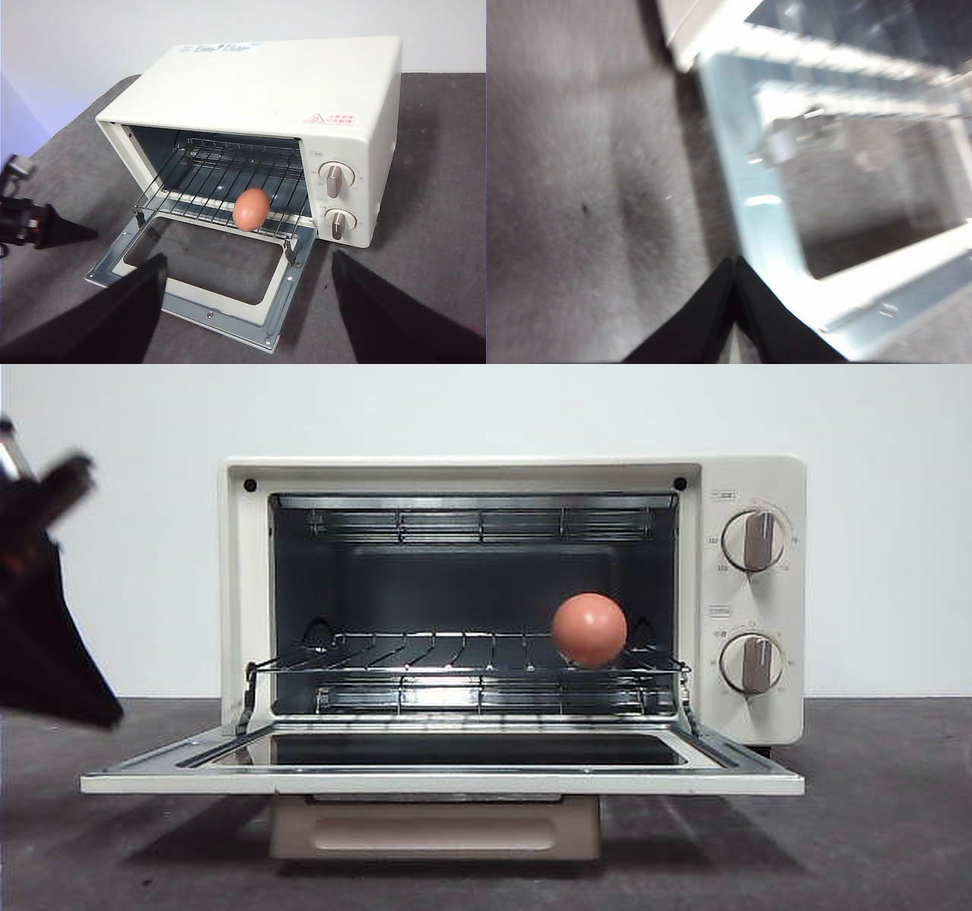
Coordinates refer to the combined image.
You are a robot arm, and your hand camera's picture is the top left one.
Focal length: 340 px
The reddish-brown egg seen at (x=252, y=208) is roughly 4 cm across.
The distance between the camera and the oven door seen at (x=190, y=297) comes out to 45 cm.
